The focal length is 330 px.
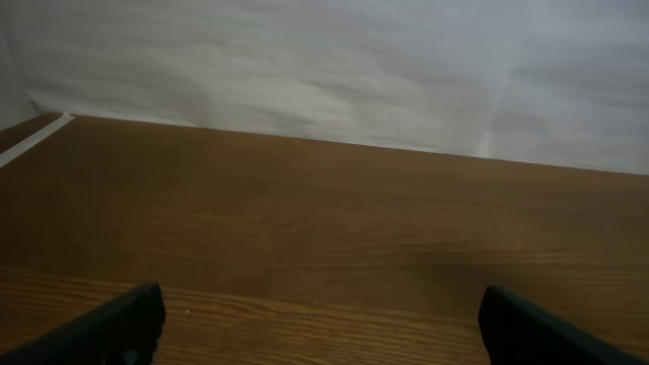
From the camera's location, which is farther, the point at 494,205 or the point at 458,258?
the point at 494,205

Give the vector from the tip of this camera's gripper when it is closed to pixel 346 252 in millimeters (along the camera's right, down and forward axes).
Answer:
(32, 42, 272)

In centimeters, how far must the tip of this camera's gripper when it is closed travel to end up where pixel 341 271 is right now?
25.5

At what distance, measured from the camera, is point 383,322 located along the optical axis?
29.3 centimetres

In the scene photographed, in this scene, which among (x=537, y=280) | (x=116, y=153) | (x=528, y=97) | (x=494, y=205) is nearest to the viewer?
(x=537, y=280)

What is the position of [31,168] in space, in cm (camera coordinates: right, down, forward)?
(-41.1, -2.1, 46.9)

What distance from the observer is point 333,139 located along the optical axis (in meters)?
0.638

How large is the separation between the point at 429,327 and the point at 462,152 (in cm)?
42.7

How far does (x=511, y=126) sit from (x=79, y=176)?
0.709 metres

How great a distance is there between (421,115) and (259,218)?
14.39 inches

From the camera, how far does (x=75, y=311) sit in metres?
0.281

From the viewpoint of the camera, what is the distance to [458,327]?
29.4 centimetres

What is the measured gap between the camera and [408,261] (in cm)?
36.4

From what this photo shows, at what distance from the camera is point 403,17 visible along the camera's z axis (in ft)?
1.719

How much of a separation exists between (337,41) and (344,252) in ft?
1.197

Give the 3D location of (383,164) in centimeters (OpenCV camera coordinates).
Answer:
(11.5, -3.2, 56.7)

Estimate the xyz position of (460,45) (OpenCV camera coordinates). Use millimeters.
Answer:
(236, -227, 537)

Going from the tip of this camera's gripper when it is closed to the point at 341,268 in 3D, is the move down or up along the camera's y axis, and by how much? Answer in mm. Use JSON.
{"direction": "down", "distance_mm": 54}

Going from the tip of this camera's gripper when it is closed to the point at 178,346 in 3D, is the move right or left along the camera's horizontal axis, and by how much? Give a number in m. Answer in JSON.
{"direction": "left", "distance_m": 0.111}

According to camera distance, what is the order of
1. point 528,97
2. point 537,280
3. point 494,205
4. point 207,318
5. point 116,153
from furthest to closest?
point 528,97
point 116,153
point 494,205
point 537,280
point 207,318

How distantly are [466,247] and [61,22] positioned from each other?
2.425ft

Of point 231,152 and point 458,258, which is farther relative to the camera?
point 231,152

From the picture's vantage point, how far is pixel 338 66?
0.570 m

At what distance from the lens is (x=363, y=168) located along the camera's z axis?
54.9 cm

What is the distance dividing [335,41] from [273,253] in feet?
1.238

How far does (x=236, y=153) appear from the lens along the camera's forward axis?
1.830 feet

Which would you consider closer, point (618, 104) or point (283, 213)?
point (283, 213)
